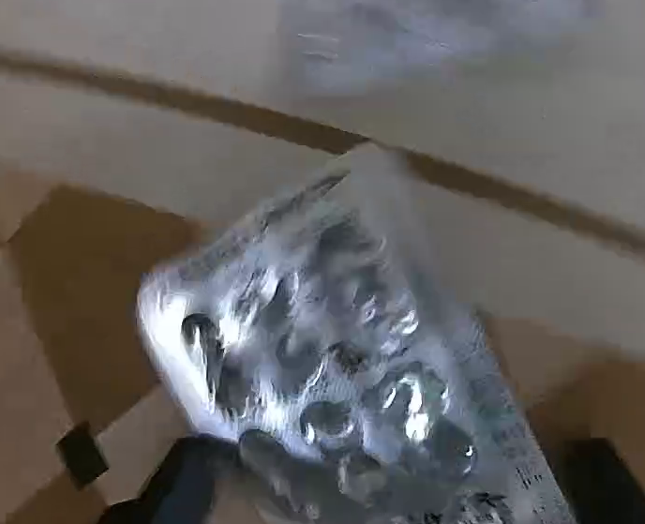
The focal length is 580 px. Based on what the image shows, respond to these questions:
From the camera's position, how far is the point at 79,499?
12.9 centimetres

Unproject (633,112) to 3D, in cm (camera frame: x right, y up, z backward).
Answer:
(6.1, 3.1, -10.1)

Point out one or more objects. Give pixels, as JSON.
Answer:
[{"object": "blister pack", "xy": [367, 436]}]

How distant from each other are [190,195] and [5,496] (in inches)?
3.93

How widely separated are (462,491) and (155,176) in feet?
0.285

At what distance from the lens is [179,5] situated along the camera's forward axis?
0.110m

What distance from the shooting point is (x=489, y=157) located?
0.349 ft

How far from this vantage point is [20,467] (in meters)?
0.131

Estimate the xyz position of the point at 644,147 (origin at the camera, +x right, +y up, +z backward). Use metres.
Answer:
(0.064, 0.024, -0.101)

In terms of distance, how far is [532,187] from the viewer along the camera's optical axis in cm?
10.6

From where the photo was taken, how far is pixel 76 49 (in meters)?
0.115

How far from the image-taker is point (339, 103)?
0.357 feet

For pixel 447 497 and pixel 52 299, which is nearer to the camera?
pixel 447 497

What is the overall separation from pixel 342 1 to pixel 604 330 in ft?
0.278

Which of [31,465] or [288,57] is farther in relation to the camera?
[31,465]

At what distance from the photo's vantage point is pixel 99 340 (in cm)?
12.2

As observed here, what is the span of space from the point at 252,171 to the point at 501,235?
50 mm
